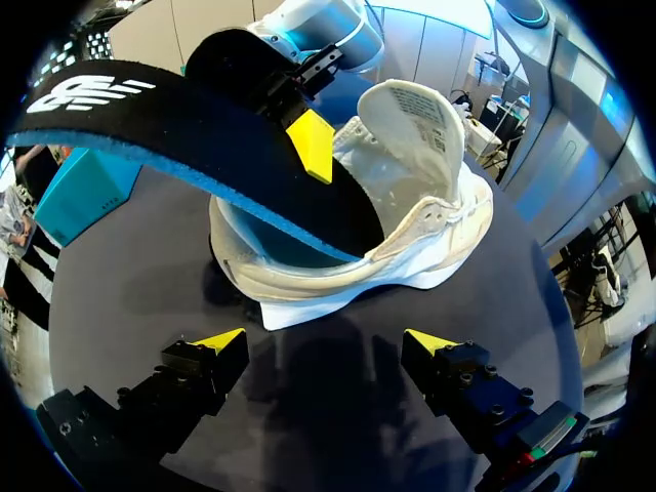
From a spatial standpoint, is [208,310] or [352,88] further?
[352,88]

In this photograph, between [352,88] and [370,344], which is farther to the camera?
[352,88]

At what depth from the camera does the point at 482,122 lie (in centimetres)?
162.4

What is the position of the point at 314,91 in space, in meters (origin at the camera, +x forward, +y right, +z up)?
(0.141, -0.010, 0.129)

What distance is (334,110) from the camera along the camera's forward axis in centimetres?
38.2

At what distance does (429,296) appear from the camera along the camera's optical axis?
19.3 cm

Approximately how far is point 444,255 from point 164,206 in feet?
1.18

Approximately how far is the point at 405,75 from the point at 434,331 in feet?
8.28

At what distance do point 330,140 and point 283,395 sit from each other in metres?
0.19

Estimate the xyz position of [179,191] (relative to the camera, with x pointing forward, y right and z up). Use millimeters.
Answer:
(269, -225, 92)

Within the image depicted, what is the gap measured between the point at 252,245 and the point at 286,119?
0.258 ft

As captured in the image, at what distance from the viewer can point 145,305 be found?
181 mm

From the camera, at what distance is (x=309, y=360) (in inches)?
6.53

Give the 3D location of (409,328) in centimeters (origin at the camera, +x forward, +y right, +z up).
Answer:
(17.8, 7.6, -7.0)

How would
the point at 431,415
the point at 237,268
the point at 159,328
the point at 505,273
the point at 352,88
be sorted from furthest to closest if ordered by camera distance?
1. the point at 352,88
2. the point at 505,273
3. the point at 159,328
4. the point at 431,415
5. the point at 237,268

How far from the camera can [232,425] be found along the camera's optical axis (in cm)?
13.1

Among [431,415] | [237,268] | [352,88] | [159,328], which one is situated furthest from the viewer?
[352,88]

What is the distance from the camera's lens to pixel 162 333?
0.17 m

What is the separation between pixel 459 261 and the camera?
181mm

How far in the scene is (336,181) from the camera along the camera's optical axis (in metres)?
0.12

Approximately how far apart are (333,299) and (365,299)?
0.04m

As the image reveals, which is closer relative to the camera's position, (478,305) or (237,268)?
(237,268)

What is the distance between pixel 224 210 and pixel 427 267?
0.15 m
